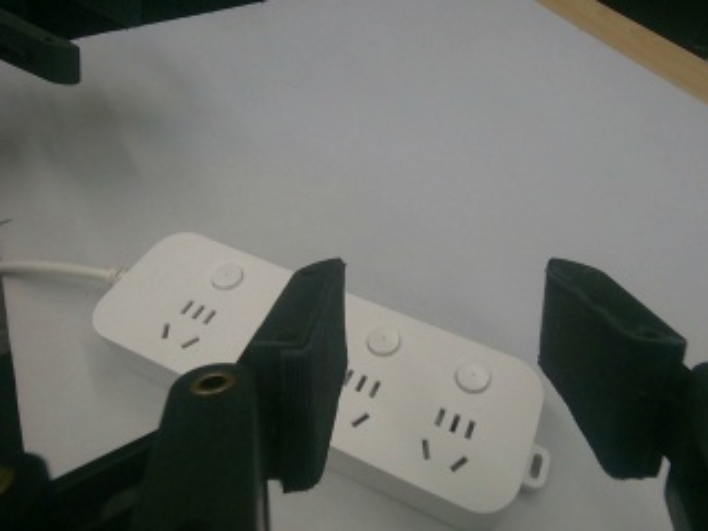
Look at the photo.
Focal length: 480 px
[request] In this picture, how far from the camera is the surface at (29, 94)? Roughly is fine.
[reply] 40 cm.
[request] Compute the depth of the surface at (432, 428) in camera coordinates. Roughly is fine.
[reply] 19 cm.
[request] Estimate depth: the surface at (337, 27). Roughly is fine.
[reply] 46 cm.
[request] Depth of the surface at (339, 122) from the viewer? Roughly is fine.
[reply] 37 cm.
